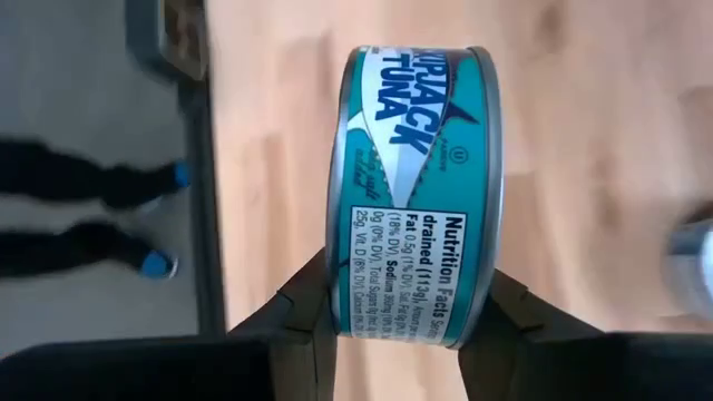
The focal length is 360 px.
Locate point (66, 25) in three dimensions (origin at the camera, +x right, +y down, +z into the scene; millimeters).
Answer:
(-959, -568, 1156)

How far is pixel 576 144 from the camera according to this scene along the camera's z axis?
0.239 metres

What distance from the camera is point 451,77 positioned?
0.253 feet

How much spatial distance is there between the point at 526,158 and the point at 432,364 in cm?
15.0

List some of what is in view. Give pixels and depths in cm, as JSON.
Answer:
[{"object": "teal tuna tin", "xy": [412, 191], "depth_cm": 7.0}]

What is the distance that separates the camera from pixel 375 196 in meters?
0.071

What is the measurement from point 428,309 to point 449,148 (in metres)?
0.034

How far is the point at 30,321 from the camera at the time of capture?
1.091 m

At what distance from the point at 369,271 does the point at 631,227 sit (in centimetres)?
23.2

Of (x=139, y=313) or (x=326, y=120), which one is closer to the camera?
(x=326, y=120)

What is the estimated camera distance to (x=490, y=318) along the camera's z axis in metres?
0.072

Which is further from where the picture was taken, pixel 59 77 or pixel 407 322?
pixel 59 77

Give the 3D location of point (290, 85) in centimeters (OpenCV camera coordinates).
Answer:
(-5.3, -8.5, 26.4)

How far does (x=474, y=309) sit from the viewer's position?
0.075 m

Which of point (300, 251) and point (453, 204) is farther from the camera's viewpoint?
point (300, 251)

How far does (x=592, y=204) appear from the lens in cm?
23.5

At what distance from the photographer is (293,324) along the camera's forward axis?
0.204 feet

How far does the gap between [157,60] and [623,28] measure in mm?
306
